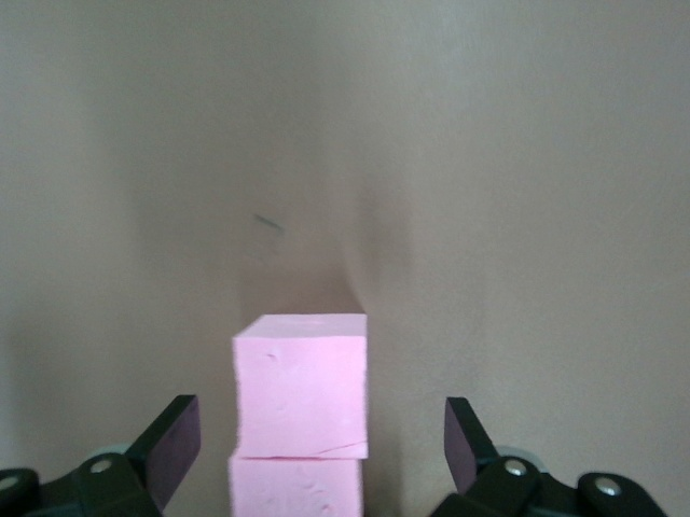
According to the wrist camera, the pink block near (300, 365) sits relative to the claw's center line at 0.016 m up.
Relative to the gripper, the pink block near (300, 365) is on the left.
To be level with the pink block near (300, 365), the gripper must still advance 0.020 m.
